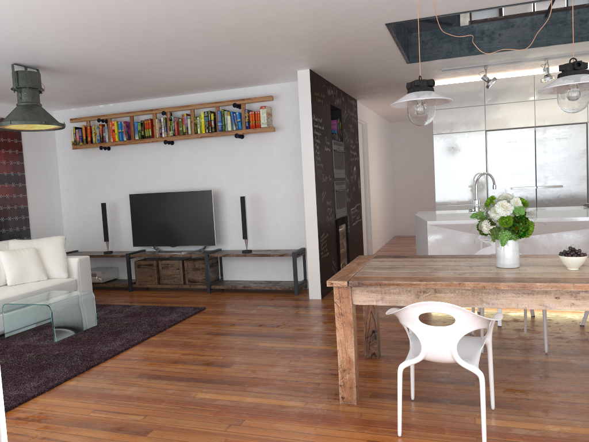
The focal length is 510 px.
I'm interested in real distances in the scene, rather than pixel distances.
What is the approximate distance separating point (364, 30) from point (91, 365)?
11.1 ft

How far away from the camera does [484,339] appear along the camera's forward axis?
105 inches

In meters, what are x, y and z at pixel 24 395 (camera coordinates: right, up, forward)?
(-1.76, -1.14, 3.32)

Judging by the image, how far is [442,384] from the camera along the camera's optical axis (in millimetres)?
3176

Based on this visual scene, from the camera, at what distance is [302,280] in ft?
20.4

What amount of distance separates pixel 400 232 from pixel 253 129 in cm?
610

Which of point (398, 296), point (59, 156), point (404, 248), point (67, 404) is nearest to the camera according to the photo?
point (398, 296)

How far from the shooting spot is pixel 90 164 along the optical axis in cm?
715

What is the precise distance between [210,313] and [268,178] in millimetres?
1885

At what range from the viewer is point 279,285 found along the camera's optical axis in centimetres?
607

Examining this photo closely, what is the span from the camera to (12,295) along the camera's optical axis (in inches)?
192

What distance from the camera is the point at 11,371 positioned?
379 cm

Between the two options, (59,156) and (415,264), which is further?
(59,156)

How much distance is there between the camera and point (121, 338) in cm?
450

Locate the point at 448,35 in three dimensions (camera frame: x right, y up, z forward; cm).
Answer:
(159, 191, 527)

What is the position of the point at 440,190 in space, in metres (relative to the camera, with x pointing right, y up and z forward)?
(1.89, 0.40, 6.60)

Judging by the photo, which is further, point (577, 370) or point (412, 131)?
point (412, 131)

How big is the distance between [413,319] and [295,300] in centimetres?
324

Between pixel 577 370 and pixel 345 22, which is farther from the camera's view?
pixel 345 22

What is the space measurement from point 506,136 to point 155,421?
17.4ft

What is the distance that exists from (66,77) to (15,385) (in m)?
3.16

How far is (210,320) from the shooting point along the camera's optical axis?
502 cm

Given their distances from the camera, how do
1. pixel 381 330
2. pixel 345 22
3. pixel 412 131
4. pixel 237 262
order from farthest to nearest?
pixel 412 131 > pixel 237 262 > pixel 381 330 > pixel 345 22
